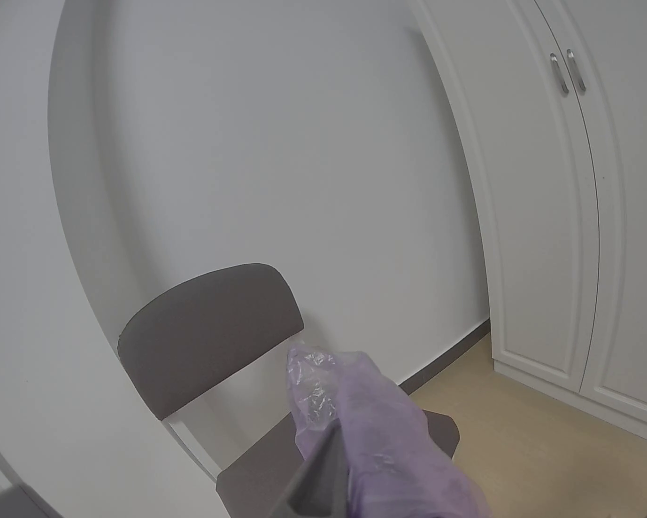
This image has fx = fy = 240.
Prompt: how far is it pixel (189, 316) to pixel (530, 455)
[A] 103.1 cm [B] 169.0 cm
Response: A

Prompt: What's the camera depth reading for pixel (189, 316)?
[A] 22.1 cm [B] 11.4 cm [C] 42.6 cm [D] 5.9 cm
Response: C

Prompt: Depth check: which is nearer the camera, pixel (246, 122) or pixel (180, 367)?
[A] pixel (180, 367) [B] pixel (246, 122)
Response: A

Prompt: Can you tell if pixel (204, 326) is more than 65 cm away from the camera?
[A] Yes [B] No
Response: B

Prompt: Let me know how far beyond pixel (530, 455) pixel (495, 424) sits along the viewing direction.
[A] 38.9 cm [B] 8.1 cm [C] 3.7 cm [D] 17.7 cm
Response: D

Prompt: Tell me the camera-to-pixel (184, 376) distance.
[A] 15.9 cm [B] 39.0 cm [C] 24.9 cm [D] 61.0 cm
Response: B

